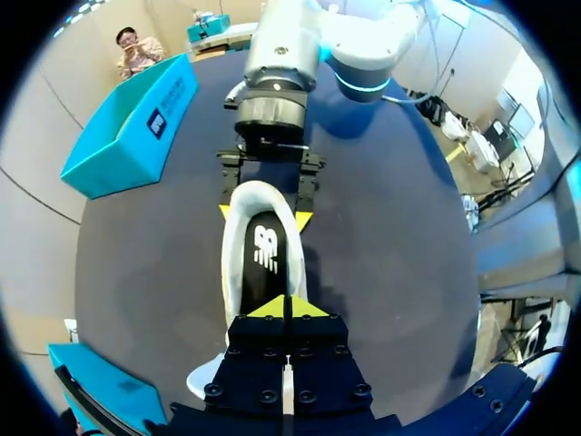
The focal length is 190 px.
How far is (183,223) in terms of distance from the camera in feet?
0.950

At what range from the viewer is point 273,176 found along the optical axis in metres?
0.314

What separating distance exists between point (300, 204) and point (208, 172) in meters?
0.199

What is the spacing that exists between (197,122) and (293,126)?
35.1 cm

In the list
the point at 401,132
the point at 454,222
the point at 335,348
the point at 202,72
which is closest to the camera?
the point at 335,348

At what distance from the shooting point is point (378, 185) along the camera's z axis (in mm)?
305

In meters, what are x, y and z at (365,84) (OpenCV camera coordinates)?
(0.118, -0.211, 0.222)

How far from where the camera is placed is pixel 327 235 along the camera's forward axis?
0.278 metres

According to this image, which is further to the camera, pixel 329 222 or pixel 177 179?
pixel 177 179

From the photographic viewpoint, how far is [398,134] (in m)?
0.349

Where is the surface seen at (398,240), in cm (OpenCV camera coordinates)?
(17.7, 2.9, 27.2)

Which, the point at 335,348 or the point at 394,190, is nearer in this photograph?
the point at 335,348

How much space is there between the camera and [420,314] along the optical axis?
0.229 metres

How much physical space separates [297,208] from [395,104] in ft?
1.468

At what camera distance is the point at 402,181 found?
308 millimetres

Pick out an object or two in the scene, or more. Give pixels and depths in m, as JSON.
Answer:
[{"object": "insole", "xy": [264, 263], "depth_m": 0.228}]

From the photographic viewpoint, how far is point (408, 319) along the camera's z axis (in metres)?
0.229

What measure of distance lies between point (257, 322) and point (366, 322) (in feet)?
0.717
